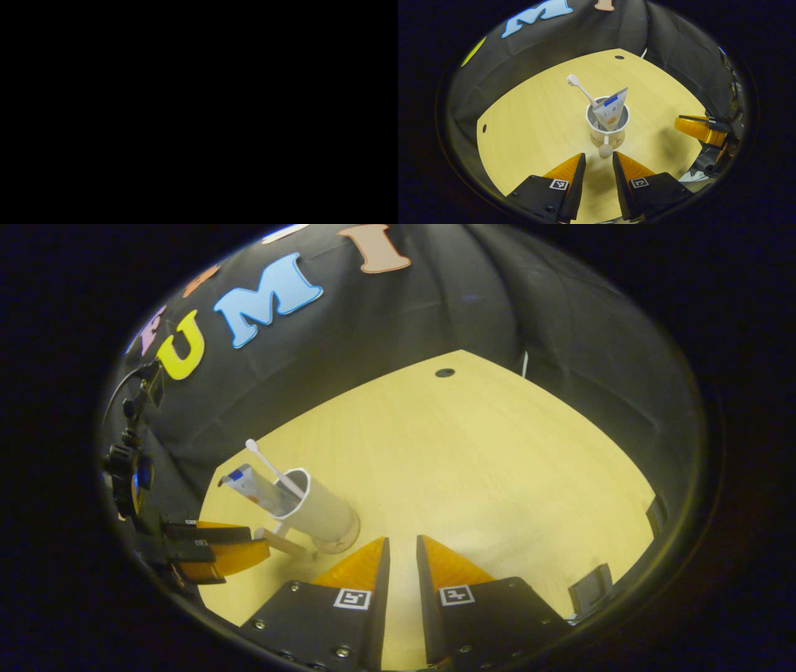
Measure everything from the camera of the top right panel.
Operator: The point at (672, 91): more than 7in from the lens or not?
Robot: Yes.
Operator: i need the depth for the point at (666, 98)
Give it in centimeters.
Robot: 29.1cm.
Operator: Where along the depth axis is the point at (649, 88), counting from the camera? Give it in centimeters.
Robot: 31.3cm.
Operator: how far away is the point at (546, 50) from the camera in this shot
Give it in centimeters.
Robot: 33.8cm.
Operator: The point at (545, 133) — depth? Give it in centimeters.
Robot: 23.4cm.
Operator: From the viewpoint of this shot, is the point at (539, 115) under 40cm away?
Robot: Yes.
